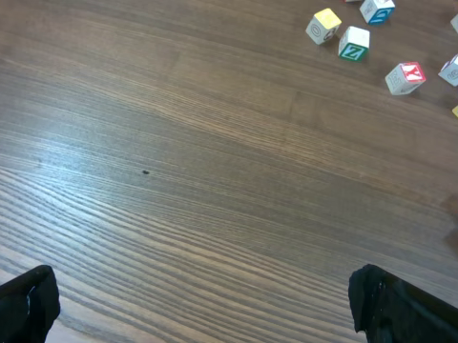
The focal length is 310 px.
### Measure the width of the green-faced cube near [354, 46] from the image.
A. 1.9 cm
B. 0.9 cm
C. 3.8 cm
D. 7.6 cm
C.

